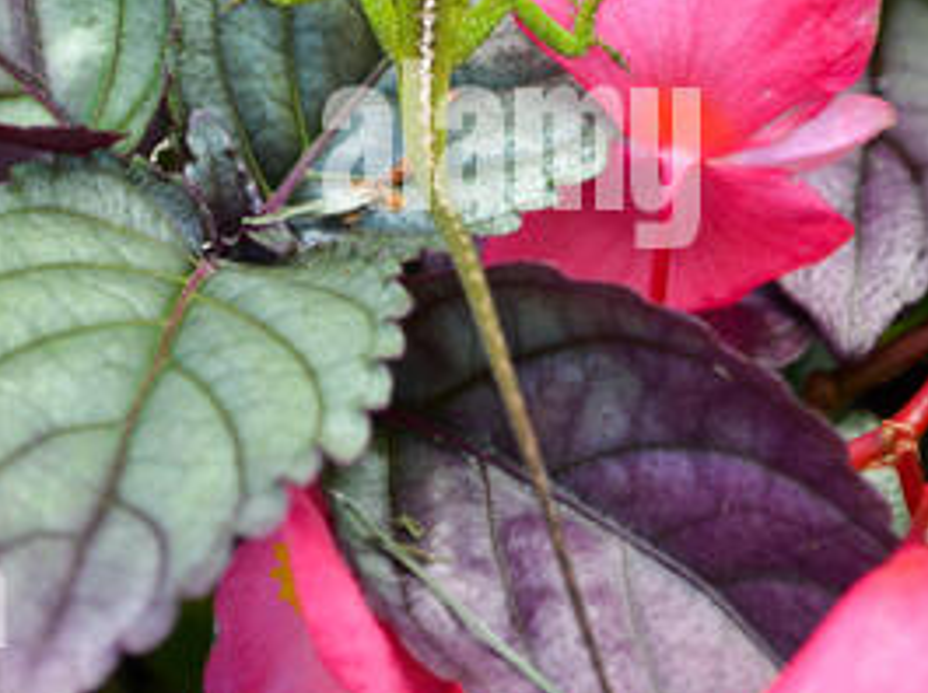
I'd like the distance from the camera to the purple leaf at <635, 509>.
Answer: It's roughly 29.8 centimetres from the lens.
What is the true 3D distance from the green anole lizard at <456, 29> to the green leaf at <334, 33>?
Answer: Roughly 1.5 centimetres.
